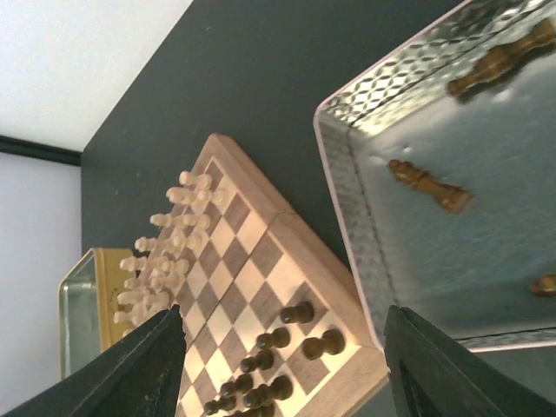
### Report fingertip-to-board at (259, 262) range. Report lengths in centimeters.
20.5 cm

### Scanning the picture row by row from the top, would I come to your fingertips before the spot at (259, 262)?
no

